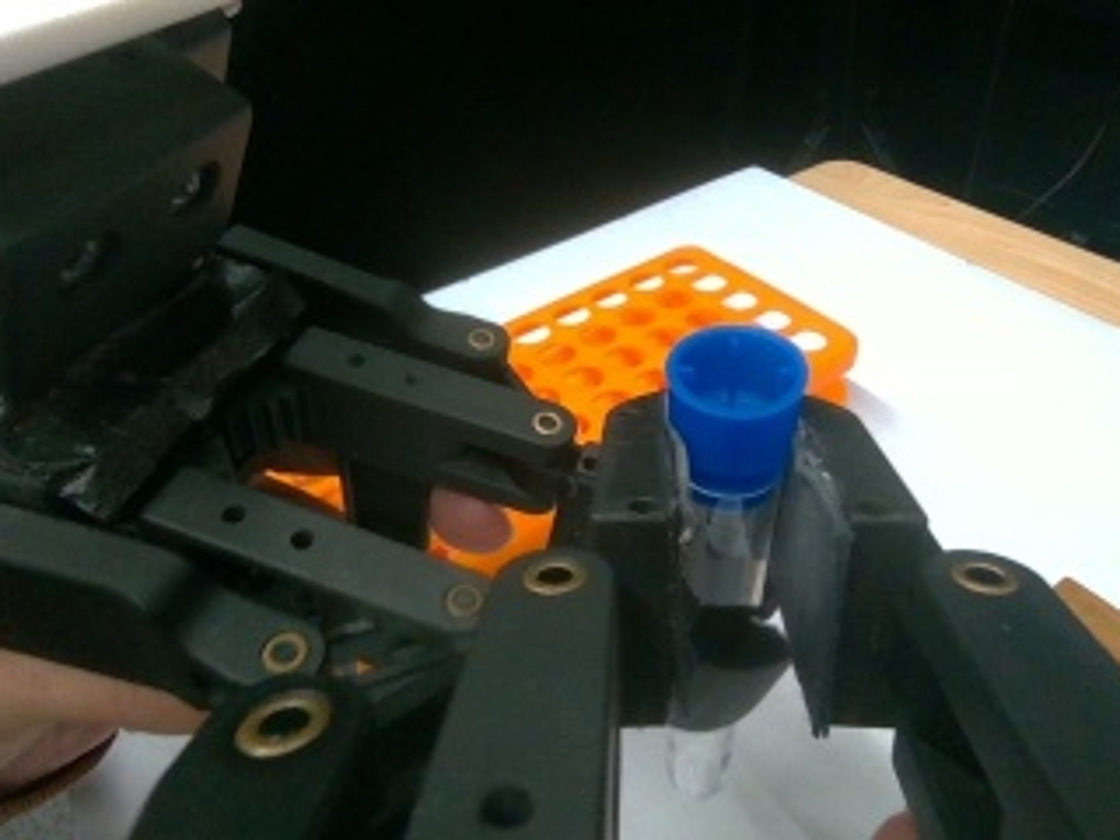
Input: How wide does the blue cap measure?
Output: 1.3 centimeters.
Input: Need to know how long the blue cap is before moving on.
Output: 1.8 centimeters.
